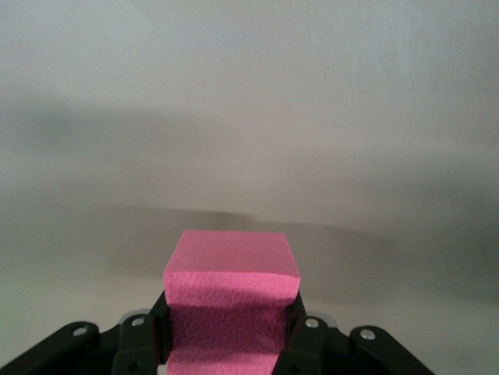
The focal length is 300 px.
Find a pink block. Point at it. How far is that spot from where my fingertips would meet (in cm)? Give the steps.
Where the fingertips would meet: pixel (233, 305), depth ≈ 16.4 cm
Pink block: pixel (232, 281), depth ≈ 13.0 cm
Forward = object depth - fingertip depth = 13.0 - 16.4 = -3.4 cm
Right of the fingertips ≈ 0.2 cm
Down from the fingertips ≈ -2.3 cm
Straight-line distance = sqrt(forward^2 + right^2 + down^2) = sqrt((-3.4)^2 + 0.2^2 + (-2.3)^2) = 4.1 cm
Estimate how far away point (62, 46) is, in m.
0.194
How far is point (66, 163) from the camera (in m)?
0.220
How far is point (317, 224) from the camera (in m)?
0.226
